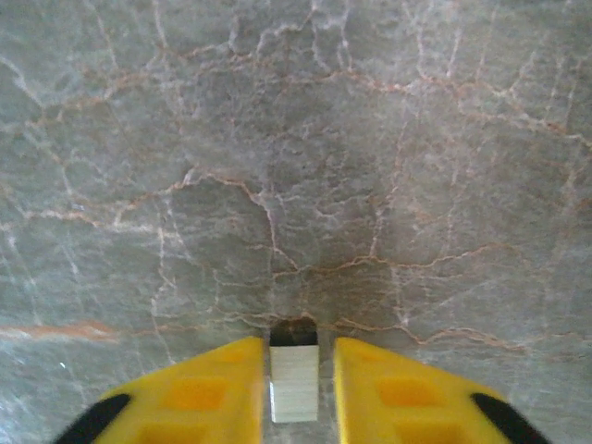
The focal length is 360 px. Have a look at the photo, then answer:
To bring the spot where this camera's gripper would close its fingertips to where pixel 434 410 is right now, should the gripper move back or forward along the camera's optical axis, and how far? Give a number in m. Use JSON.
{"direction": "back", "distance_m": 0.035}

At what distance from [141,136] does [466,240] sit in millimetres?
76

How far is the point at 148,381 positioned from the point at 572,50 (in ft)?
0.339

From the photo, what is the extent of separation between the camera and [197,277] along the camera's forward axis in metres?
0.086

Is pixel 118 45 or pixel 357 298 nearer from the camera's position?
pixel 118 45

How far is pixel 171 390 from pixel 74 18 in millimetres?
71

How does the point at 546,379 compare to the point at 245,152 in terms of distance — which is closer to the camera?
the point at 245,152

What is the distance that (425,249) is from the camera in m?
0.086

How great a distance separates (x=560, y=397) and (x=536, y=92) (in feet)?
0.302

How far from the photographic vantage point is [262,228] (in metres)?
0.082

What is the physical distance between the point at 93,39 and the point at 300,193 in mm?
49

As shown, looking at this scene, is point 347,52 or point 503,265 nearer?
point 347,52

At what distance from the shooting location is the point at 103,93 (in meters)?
0.069

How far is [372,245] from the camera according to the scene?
0.085 m

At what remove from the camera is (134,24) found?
0.065 metres

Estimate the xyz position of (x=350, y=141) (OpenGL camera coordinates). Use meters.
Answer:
(0.010, 0.016, -0.075)

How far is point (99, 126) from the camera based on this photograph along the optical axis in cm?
7.2

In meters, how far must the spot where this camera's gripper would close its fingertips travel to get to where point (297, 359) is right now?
0.002

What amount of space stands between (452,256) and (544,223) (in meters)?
0.022

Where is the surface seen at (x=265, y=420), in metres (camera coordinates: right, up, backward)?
(-0.010, -0.060, -0.107)

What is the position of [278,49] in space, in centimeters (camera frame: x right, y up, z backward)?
(-0.4, 3.2, -6.7)

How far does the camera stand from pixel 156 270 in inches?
3.36

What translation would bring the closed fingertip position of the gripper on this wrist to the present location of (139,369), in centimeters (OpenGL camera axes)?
(-4.4, -0.6, -0.4)

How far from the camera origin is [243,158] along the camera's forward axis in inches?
2.97

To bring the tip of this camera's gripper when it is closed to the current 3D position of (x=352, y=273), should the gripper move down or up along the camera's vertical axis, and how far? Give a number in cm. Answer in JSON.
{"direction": "up", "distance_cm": 2.2}
